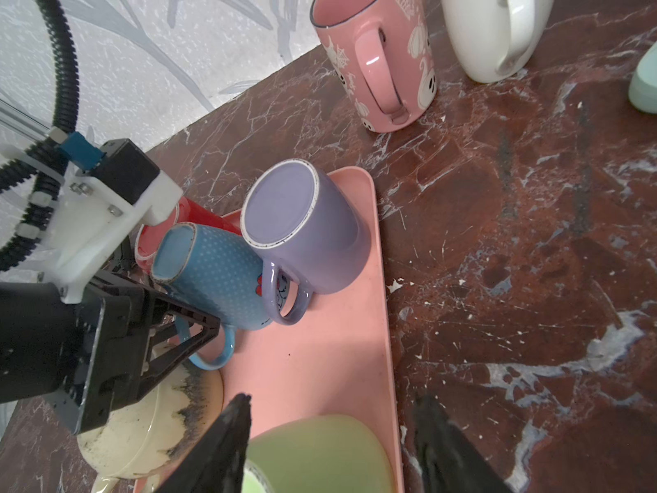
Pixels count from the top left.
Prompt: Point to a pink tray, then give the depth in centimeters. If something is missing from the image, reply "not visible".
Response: 319,342, 24.6 centimeters

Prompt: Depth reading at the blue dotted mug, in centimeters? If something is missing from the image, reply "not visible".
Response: 22.4 centimeters

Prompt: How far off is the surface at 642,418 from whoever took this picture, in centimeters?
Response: 14.3 centimeters

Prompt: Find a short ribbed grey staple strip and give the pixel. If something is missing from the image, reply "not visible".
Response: not visible

